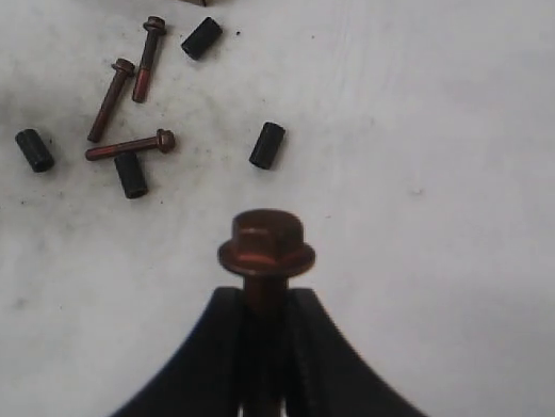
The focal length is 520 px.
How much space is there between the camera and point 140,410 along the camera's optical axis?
72mm

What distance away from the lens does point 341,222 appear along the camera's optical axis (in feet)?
1.283

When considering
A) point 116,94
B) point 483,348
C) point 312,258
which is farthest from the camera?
point 116,94

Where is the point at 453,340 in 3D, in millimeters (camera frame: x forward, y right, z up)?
(364, 120, -90)

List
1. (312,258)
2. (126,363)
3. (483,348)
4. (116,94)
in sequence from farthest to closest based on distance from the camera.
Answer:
(116,94) > (126,363) > (483,348) > (312,258)

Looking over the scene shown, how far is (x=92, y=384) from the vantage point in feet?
1.274

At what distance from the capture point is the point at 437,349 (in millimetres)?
364

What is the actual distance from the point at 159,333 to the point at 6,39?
0.298 metres

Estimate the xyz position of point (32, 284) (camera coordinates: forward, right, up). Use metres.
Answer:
(0.410, -0.191, -0.059)

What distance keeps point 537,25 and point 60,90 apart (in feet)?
1.295

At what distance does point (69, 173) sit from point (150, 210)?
7.8 centimetres

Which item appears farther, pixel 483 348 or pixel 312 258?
pixel 483 348

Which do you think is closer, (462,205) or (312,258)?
(312,258)

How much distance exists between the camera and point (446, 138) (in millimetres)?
396

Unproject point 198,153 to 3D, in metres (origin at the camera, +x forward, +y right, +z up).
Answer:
(0.418, -0.064, 0.045)

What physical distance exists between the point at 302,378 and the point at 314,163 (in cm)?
32.2

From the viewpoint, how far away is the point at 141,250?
15.99 inches

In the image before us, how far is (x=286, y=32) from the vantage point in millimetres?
432

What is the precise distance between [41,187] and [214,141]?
0.486ft

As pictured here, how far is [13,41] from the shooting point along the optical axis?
1.515 feet

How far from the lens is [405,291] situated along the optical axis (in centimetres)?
37.5

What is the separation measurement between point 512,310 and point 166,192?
26.6 centimetres

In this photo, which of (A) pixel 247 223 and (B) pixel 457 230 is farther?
(B) pixel 457 230
